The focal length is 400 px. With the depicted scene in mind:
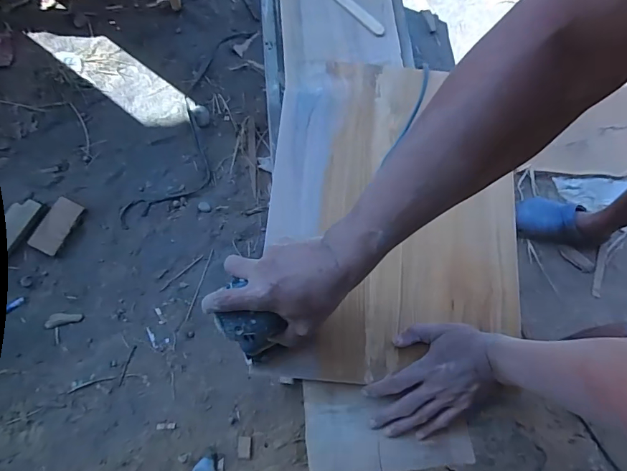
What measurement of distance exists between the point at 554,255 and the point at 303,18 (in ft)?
2.795

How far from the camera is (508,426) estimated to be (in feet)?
2.859

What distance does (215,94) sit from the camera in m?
1.105

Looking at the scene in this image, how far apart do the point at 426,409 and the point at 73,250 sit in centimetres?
90.8

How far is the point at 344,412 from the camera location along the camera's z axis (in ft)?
1.704

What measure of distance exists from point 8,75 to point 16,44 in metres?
0.089

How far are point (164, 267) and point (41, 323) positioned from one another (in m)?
0.303

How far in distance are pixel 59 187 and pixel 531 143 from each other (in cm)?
109.4

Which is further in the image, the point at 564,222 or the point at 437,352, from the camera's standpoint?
the point at 564,222

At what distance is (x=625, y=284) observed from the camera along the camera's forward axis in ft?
3.400

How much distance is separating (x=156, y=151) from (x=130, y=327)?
0.455 metres

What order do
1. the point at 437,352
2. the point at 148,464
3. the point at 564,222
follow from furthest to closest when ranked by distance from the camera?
the point at 564,222 > the point at 148,464 > the point at 437,352

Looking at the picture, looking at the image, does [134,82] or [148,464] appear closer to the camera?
[148,464]

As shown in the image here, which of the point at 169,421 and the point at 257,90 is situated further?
the point at 257,90

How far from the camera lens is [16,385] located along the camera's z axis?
0.889m

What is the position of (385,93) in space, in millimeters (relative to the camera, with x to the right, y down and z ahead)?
(111, -219, 622)

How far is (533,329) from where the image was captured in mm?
983

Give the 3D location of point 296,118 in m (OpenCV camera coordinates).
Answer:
(-0.026, -0.180, 0.619)

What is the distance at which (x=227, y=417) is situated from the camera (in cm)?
88.8

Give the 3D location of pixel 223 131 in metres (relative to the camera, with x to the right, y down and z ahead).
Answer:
(-0.245, -0.283, 1.099)

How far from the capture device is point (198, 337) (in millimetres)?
949

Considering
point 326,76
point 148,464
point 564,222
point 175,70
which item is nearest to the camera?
point 326,76

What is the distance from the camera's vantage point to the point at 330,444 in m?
0.512
